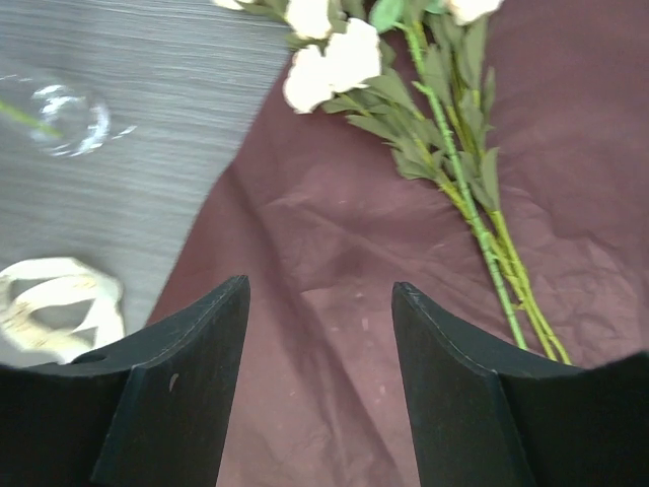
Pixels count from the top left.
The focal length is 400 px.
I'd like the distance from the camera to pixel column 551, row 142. 30.1 cm.
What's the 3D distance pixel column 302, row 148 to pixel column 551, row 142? 19.5 cm.
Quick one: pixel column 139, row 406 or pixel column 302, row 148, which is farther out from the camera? Pixel column 302, row 148.
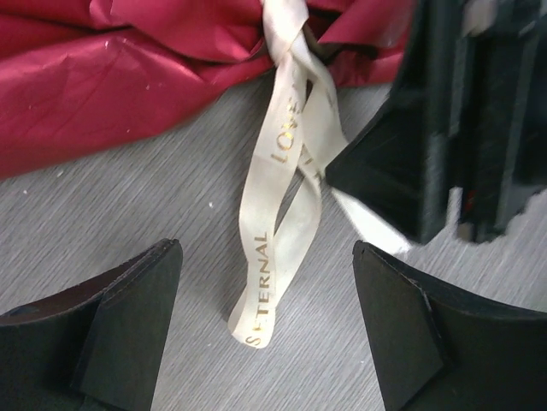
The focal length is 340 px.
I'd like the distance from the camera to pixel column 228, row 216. 22.1 cm.
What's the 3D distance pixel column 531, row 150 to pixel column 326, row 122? 11.2 cm.
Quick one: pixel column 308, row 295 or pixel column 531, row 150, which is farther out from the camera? Pixel column 308, row 295.
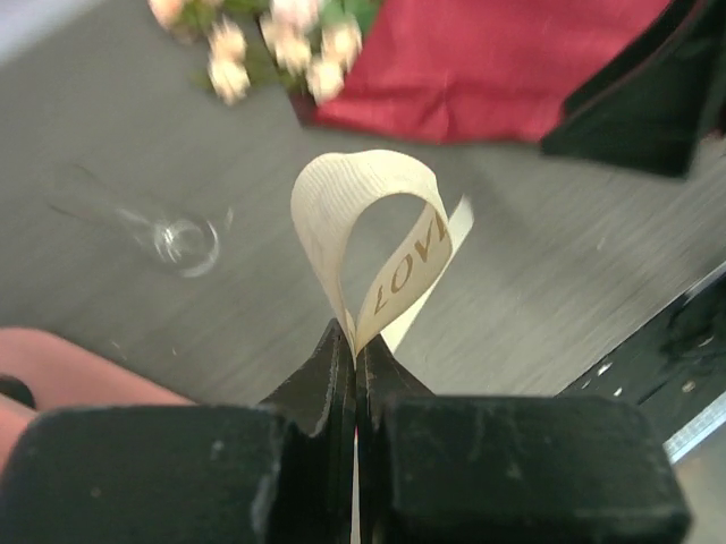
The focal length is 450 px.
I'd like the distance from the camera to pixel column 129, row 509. 2.9 cm.
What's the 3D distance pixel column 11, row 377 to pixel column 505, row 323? 52.1 cm.
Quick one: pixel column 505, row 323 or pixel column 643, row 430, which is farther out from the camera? Pixel column 505, row 323.
